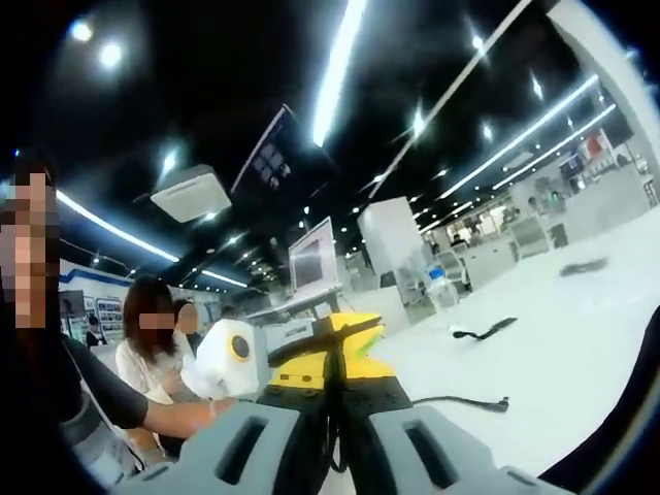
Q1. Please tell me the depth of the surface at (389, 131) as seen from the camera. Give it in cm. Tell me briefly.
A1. The camera is separated from the surface at (389, 131) by 294.1 cm.

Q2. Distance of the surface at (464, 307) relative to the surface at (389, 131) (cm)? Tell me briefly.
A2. distance from the surface at (389, 131) to the surface at (464, 307) is roughly 311.9 cm

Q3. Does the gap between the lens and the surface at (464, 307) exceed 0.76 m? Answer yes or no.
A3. No.

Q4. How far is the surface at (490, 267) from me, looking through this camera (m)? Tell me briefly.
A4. Looking through the camera, the surface at (490, 267) is about 2.224 m away.

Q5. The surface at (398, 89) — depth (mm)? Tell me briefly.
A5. From the viewpoint of this photo, the surface at (398, 89) is 2151 mm away.

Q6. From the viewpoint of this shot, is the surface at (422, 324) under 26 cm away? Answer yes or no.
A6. No.

